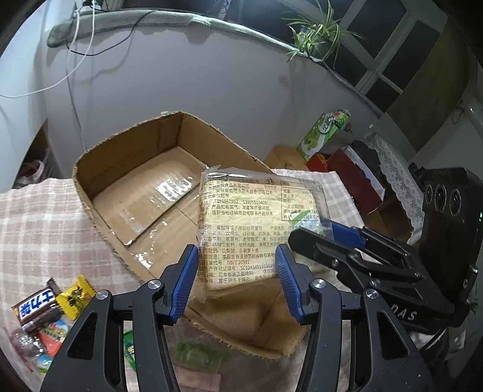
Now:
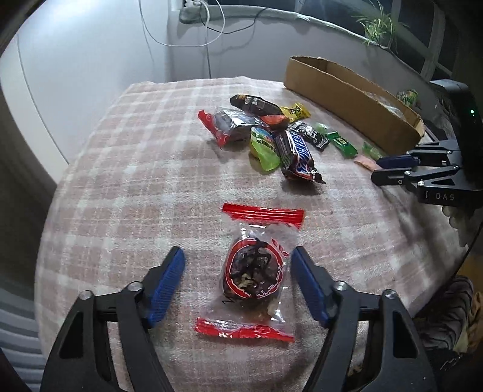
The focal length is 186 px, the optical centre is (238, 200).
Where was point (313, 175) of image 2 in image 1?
out of view
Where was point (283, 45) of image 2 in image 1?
[168, 62]
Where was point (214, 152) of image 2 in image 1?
out of view
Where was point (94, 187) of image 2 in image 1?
out of view
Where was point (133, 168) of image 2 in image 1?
out of view
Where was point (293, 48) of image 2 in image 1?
[182, 65]
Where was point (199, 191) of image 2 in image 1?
out of view
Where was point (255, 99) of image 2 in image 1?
out of view
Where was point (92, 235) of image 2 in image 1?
out of view
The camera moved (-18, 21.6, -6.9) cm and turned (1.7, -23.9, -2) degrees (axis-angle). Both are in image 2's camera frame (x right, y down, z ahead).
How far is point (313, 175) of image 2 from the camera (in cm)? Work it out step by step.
In image 1: out of view, so can't triangulate
Estimated depth ≈ 15.5 cm
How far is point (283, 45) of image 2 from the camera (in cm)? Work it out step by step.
In image 1: (168, 62)
Lens distortion: too large to triangulate
Estimated depth ≈ 51.1 cm
